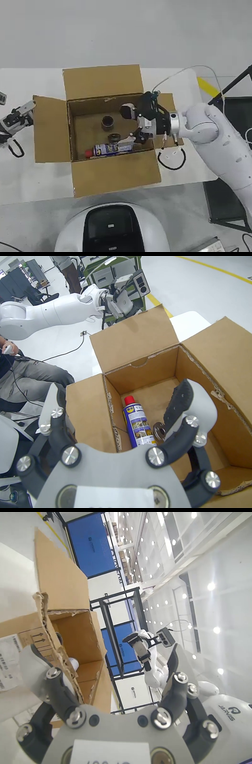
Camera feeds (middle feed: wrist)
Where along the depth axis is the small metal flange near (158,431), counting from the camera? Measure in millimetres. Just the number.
329
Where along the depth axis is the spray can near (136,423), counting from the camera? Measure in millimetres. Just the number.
323
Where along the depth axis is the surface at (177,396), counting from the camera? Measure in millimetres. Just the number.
96
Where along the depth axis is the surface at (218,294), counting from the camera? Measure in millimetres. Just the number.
1615
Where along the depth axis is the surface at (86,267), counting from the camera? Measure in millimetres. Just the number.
1312
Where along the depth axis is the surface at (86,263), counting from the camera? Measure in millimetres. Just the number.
1374
